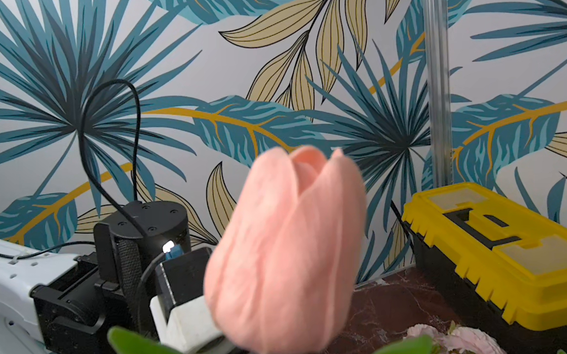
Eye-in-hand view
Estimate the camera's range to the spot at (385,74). 74.8 cm
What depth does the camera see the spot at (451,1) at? 70.6 cm
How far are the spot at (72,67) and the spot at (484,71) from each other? 78.6 cm
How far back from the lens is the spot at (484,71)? 67.6 cm
